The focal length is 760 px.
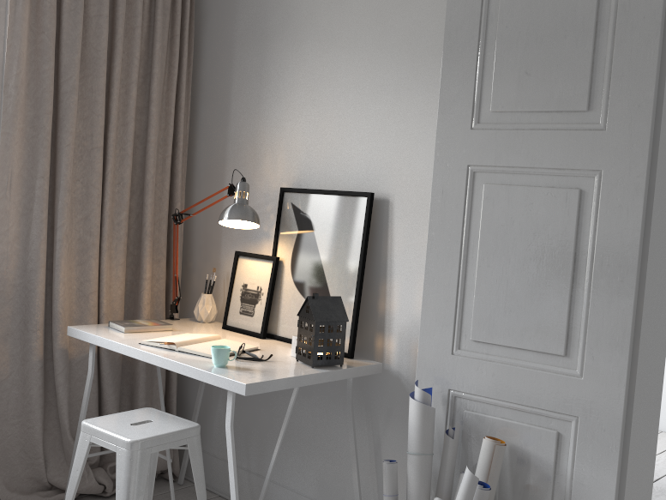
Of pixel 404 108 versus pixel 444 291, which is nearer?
pixel 444 291

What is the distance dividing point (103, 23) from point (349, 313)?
5.23ft

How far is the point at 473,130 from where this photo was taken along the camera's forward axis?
238 cm

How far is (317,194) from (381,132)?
36 centimetres

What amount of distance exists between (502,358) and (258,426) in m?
1.33

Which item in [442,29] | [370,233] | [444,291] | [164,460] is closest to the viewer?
[444,291]

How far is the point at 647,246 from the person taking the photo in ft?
7.00

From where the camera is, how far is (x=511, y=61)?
90.8 inches

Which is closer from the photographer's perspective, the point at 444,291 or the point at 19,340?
the point at 444,291

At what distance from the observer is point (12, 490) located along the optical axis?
10.3ft

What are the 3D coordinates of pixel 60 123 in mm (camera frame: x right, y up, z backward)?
(-1096, 511, -3096)

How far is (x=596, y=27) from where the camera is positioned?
2171 millimetres

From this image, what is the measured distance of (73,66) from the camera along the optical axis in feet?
10.2

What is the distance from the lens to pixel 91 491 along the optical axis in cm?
325

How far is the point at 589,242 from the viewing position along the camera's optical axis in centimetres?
218

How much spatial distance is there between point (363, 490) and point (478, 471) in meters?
0.71

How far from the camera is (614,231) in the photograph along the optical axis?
213cm

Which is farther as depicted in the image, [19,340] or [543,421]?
[19,340]

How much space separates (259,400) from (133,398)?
599 mm

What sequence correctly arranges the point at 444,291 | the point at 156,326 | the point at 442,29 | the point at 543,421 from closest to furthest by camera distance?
1. the point at 543,421
2. the point at 444,291
3. the point at 442,29
4. the point at 156,326

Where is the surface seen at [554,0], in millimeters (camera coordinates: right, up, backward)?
(655, 738, -2231)

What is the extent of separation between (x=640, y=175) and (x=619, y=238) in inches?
7.3

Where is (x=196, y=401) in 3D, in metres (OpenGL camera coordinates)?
(-0.61, -0.68, -3.44)
